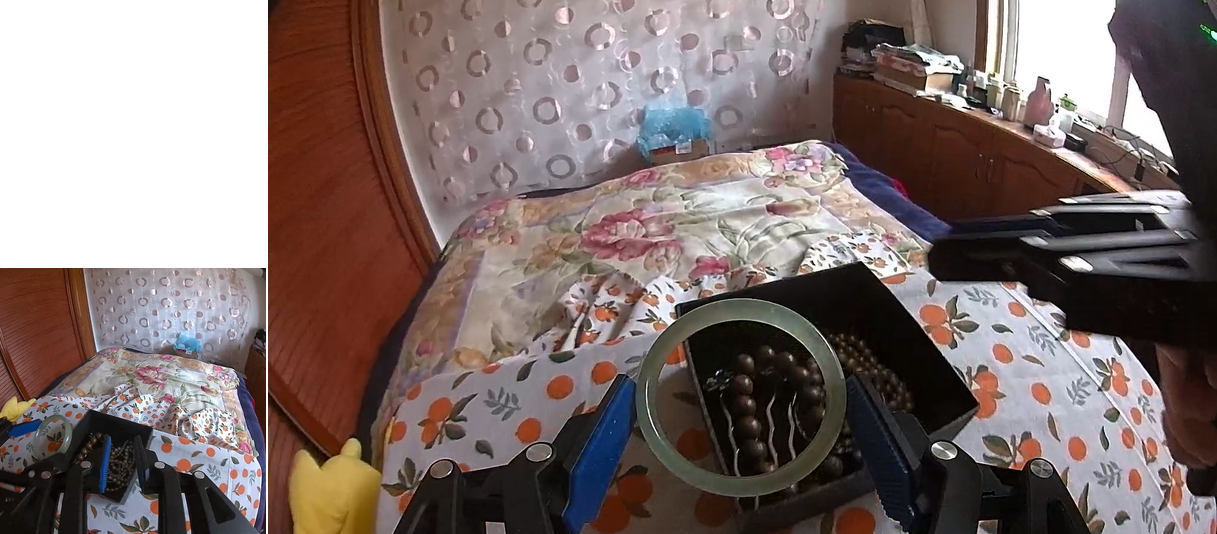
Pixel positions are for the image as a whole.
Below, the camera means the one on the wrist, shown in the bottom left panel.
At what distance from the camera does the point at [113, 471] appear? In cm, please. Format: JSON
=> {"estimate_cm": 19.4}
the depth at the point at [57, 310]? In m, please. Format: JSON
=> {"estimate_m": 0.741}
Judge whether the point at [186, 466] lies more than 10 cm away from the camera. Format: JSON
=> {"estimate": true}
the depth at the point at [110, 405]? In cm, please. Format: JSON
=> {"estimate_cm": 66.4}
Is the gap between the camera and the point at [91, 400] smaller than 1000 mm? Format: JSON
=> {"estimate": true}
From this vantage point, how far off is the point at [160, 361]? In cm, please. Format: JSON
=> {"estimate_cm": 113.3}
